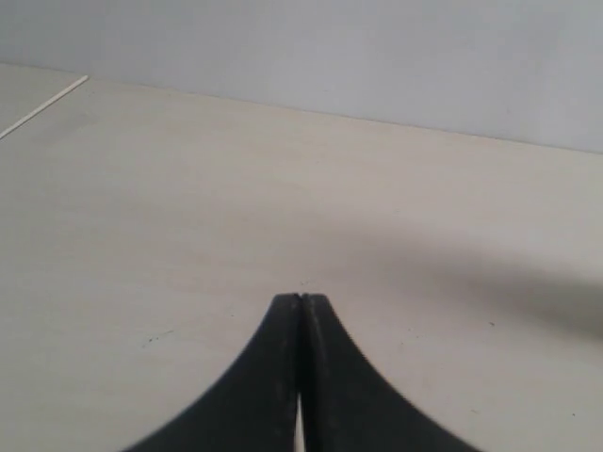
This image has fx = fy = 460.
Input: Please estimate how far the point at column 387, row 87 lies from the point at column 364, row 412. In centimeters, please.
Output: 61.6cm.
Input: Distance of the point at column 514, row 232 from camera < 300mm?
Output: No.
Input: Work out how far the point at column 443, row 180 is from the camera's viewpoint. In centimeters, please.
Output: 54.8cm.
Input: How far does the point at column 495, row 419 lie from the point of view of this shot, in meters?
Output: 0.298m.
